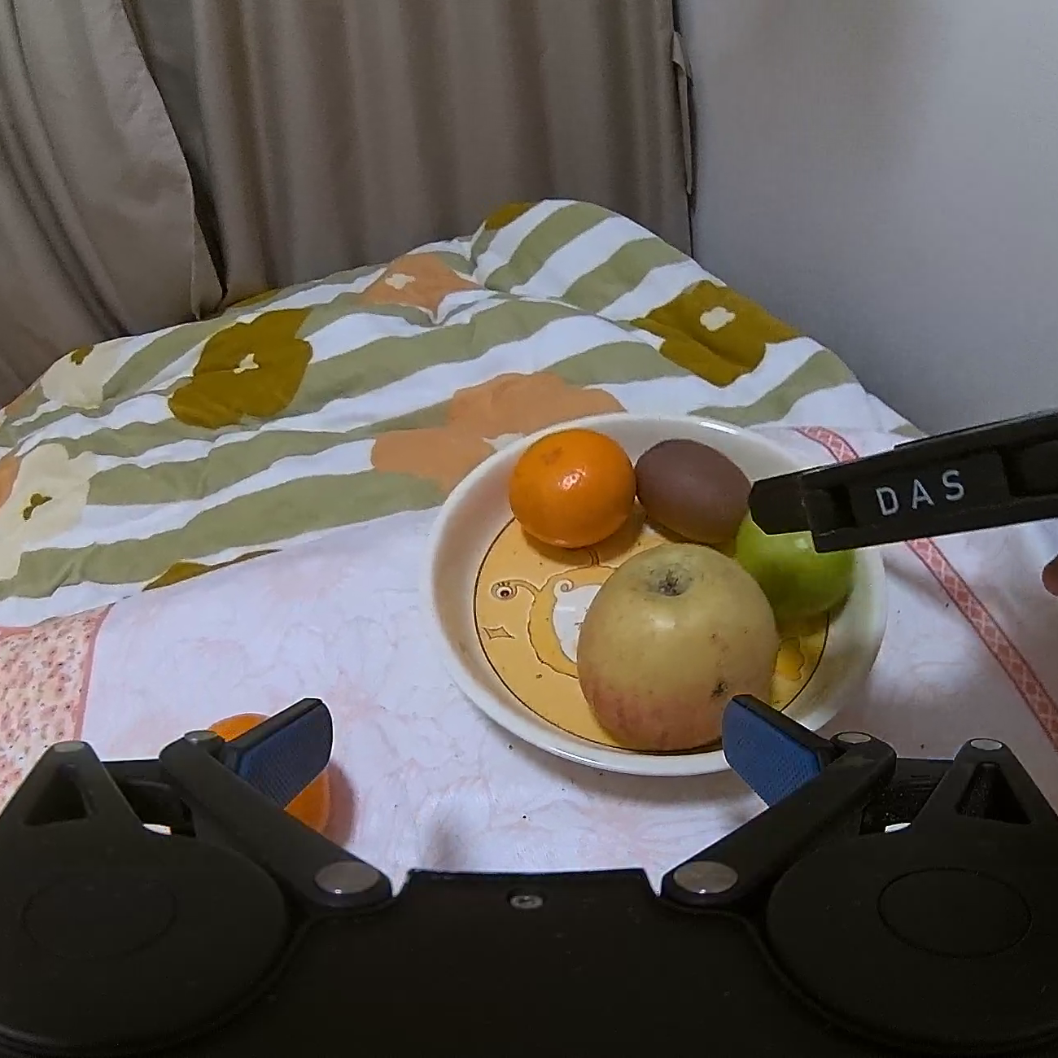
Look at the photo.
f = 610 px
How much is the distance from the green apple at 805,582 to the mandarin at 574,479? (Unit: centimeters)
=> 11.0 centimeters
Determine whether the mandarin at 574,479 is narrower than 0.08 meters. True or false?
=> True
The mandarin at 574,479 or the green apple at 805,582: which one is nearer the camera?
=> The green apple
